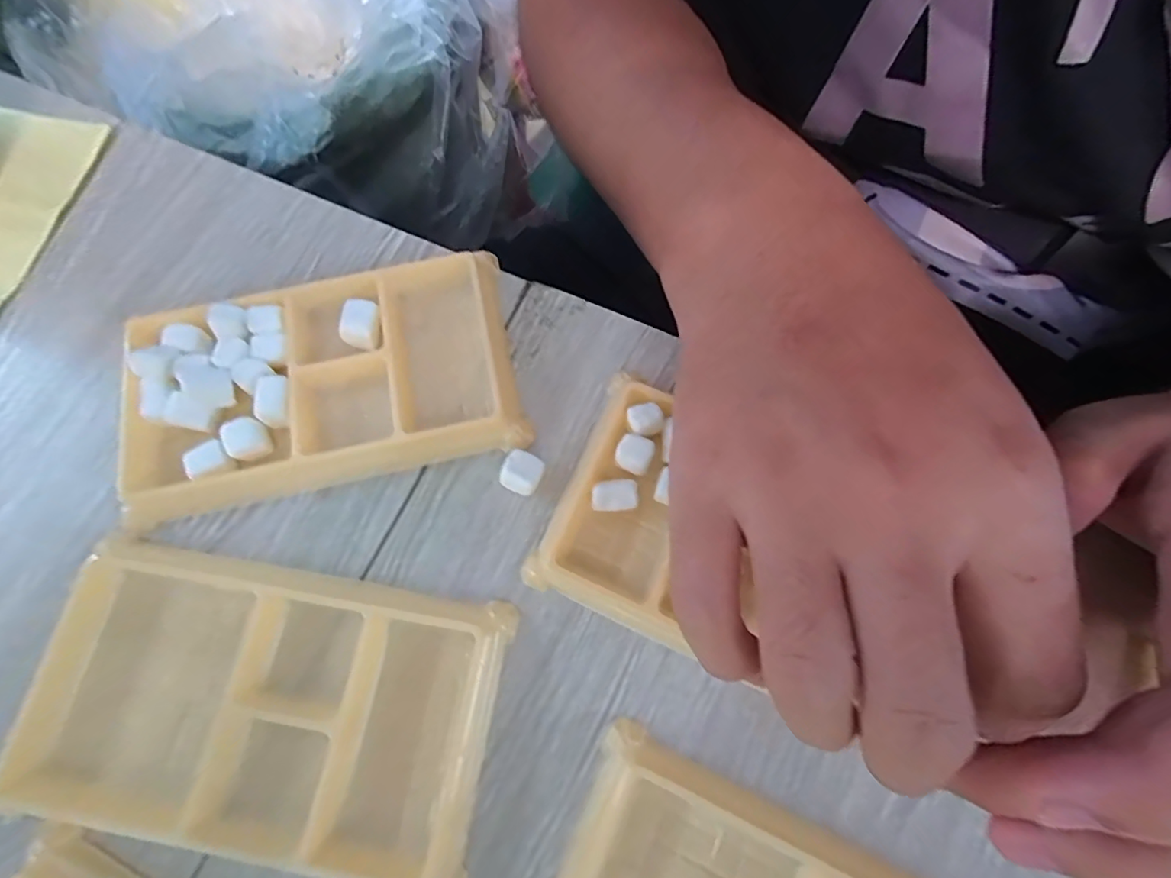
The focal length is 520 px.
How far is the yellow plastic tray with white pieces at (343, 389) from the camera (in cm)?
18.5
